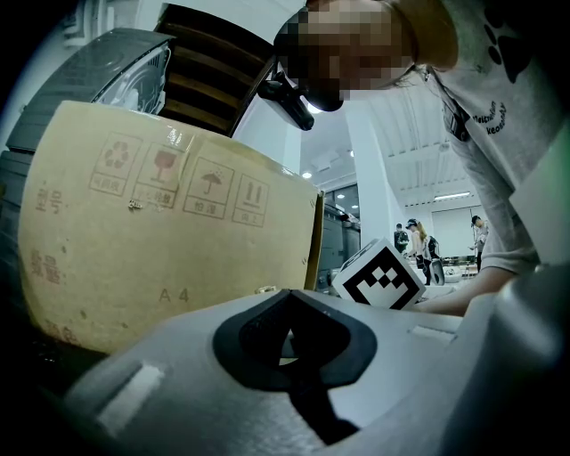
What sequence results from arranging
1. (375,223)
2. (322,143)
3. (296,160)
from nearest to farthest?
(296,160) < (375,223) < (322,143)

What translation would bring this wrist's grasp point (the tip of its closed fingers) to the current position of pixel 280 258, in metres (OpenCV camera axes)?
(-0.019, 0.002, 0.113)

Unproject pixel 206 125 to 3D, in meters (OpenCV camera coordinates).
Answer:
(-0.882, -1.103, 1.136)

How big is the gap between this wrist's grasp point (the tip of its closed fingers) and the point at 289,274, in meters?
0.136

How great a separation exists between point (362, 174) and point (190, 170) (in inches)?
51.95

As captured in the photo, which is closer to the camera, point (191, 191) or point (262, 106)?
point (191, 191)

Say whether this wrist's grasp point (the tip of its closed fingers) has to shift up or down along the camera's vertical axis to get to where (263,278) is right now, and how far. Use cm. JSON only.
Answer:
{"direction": "down", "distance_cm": 2.9}

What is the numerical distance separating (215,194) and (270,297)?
0.132 m

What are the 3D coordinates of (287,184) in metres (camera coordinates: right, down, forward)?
(0.001, -0.072, 0.230)

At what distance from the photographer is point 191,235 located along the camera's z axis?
0.440 feet

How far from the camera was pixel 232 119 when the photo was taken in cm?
119.4

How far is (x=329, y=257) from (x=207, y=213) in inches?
30.93

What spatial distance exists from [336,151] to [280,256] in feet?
18.523

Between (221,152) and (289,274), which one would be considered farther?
(289,274)

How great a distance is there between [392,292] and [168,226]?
22.1cm

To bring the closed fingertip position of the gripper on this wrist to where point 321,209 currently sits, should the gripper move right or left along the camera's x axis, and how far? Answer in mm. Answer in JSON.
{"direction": "right", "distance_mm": 76}

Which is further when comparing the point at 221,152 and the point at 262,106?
the point at 262,106

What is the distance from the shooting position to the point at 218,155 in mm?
149

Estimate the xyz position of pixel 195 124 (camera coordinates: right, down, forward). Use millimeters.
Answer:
(-1009, -1124, 1104)

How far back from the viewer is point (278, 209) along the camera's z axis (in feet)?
0.714

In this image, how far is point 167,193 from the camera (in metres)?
0.115

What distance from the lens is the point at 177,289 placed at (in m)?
0.121

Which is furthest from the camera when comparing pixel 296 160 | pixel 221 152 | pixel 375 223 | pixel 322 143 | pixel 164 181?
pixel 322 143

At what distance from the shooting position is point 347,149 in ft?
14.286

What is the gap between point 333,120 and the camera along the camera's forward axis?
10.686 feet

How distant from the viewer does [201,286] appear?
14.0cm

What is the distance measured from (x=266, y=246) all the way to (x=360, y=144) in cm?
146.8
